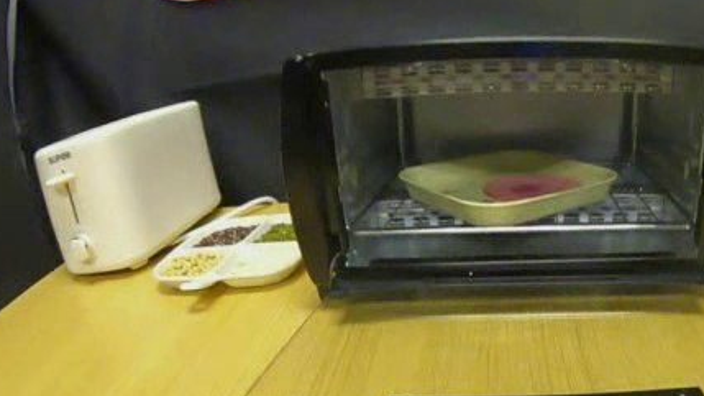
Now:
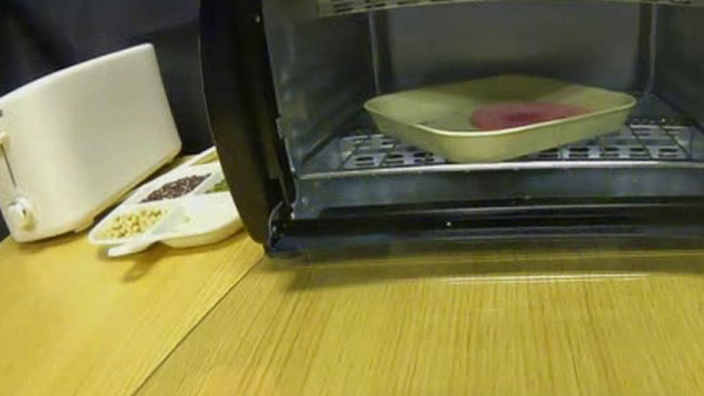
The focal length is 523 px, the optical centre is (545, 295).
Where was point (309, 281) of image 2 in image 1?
[357, 317]
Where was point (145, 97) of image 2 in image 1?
[192, 151]
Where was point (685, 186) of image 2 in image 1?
[656, 243]
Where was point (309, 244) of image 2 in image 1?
[360, 286]
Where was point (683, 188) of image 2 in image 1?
[654, 245]
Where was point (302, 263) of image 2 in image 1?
[350, 303]
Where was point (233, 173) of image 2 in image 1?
[303, 227]
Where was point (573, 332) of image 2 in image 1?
[567, 354]
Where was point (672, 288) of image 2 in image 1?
[643, 322]
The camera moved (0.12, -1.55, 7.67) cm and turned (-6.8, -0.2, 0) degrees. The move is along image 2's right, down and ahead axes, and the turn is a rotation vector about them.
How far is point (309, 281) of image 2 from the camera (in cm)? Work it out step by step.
Match in image 1: (357, 317)
Lens distortion: too large to triangulate
Depth ≈ 26.5 cm
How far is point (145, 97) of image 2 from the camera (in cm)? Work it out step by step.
Match in image 1: (192, 151)
Lens distortion: too large to triangulate
Depth ≈ 38.0 cm
